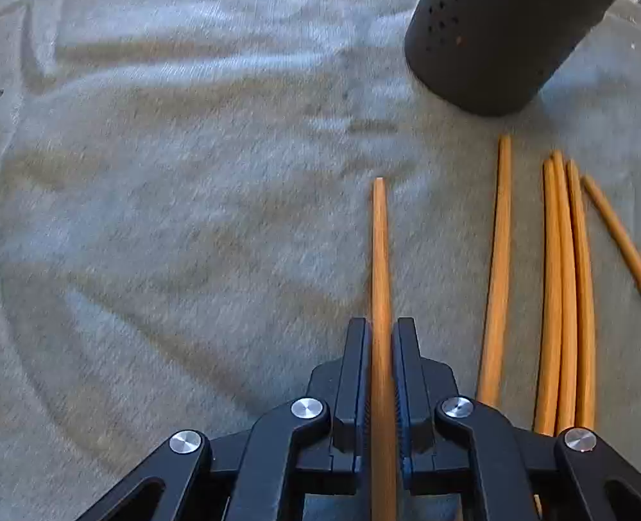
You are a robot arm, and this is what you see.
Prompt: depth from camera for point (x=538, y=445)
a. 35 millimetres
b. 68 millimetres
Response: b

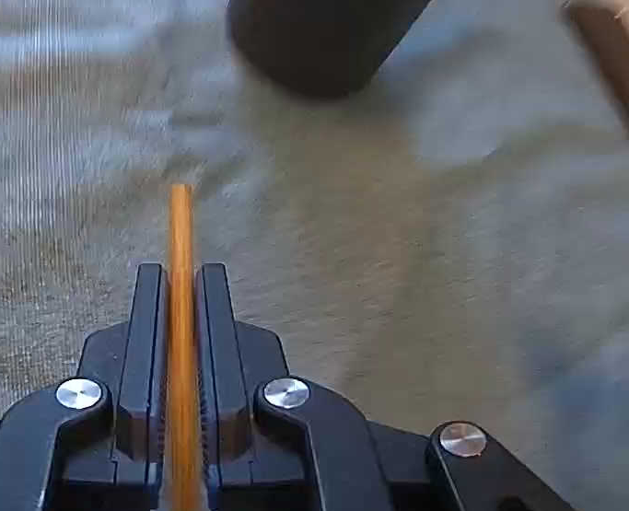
Prompt: depth from camera for point (x=215, y=328)
a. 54 millimetres
b. 100 millimetres
c. 30 millimetres
d. 185 millimetres
Response: b

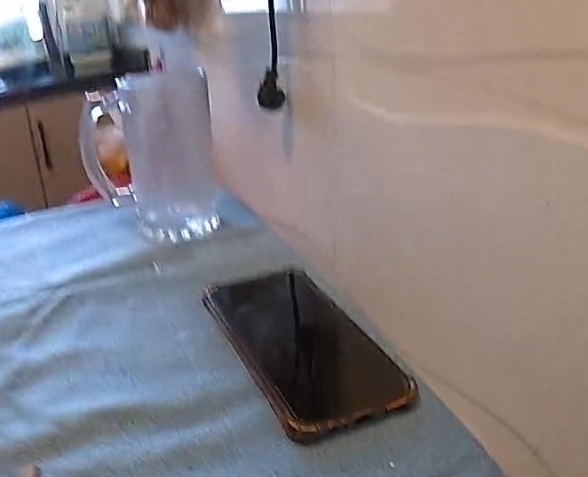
Prompt: depth from camera for point (x=305, y=449)
a. 368 millimetres
b. 527 millimetres
c. 257 millimetres
Response: c

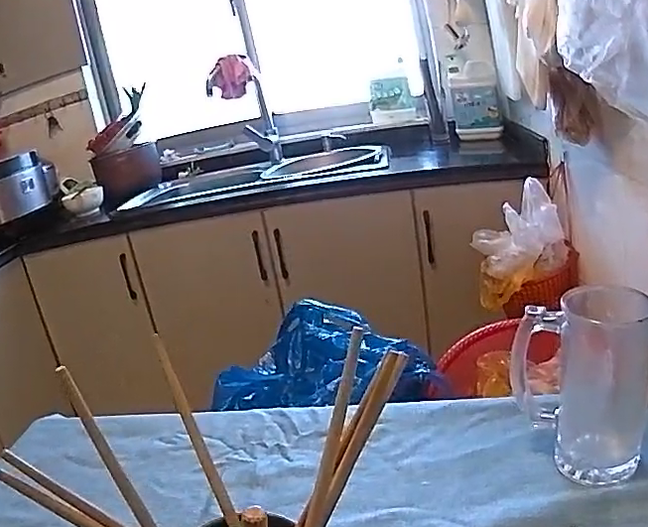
Prompt: depth from camera for point (x=316, y=351)
a. 608 millimetres
b. 1607 millimetres
c. 988 millimetres
Response: c

